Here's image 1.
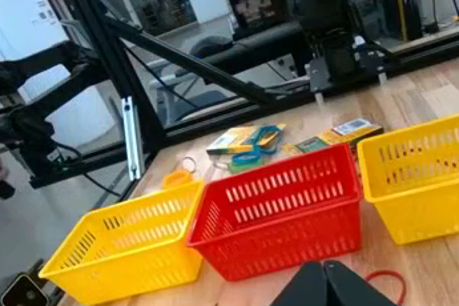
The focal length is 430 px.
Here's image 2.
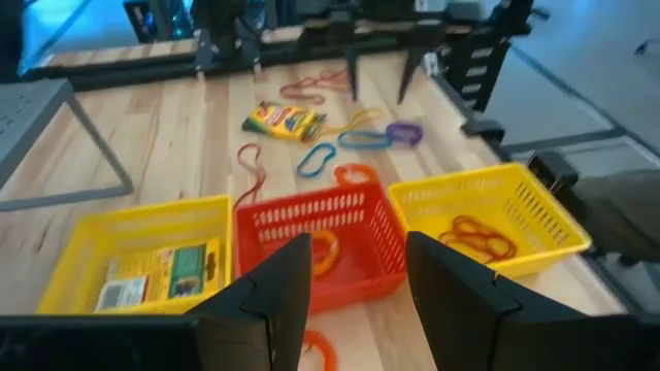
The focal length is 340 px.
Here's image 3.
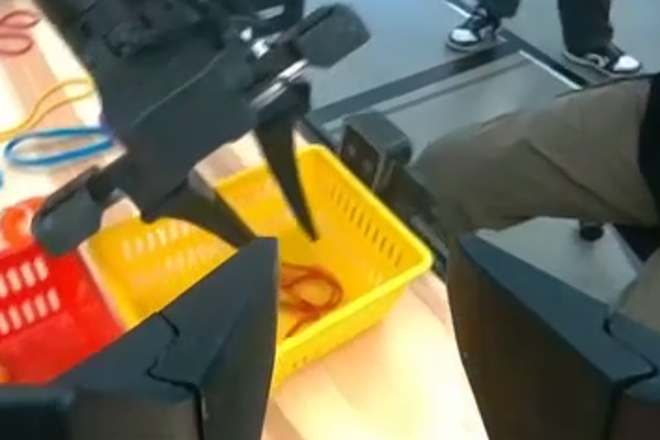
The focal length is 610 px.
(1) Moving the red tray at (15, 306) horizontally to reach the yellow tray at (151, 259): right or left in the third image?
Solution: Right
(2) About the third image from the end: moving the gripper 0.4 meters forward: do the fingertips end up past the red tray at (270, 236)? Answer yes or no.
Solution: Yes
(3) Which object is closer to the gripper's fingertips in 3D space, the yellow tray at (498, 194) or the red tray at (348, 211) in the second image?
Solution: The red tray
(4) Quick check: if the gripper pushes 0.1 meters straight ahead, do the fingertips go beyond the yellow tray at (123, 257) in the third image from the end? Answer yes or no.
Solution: No
